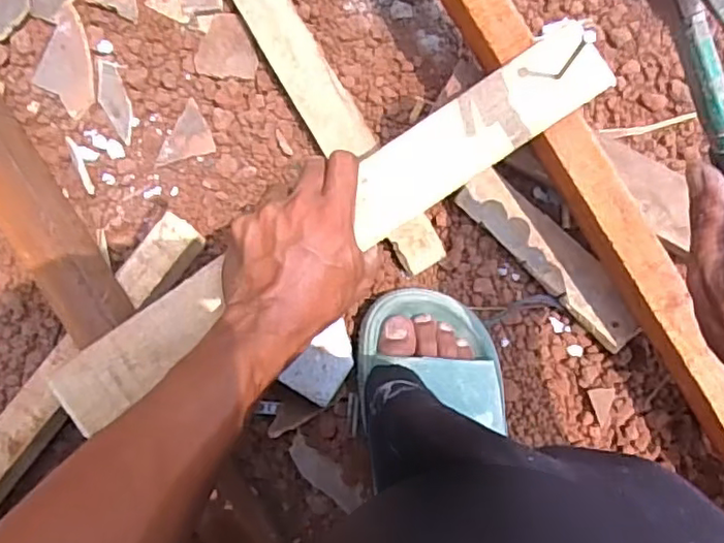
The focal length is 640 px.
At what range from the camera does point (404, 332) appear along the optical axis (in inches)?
21.71

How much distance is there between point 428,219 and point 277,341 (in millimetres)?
241

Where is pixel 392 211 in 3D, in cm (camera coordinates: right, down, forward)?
(2.2, -4.3, 45.9)

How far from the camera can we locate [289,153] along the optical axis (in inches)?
23.34

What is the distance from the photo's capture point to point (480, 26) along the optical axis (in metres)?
0.487

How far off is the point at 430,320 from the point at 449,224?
0.093m

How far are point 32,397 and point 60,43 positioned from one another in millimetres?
320

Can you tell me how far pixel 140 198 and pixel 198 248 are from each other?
81mm

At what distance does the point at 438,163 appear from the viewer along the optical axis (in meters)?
0.456

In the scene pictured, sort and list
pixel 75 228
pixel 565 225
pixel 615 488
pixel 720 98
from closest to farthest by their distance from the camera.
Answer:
pixel 615 488 → pixel 720 98 → pixel 75 228 → pixel 565 225

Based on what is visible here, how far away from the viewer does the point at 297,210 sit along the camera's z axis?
1.410 feet

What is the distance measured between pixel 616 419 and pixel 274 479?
322mm

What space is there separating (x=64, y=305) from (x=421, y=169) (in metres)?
0.289

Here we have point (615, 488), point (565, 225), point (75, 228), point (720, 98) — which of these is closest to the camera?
point (615, 488)

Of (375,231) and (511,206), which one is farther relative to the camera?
(511,206)

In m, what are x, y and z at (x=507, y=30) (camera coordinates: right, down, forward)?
(0.111, -0.184, 0.486)

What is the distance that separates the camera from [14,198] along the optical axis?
49.3 cm

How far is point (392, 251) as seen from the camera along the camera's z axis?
58.7cm

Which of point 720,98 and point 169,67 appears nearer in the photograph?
point 720,98

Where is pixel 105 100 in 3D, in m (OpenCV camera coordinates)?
(-0.239, -0.159, 0.600)

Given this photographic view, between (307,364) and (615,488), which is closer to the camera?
(615,488)

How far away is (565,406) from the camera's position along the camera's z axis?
0.589m

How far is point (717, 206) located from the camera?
0.318m
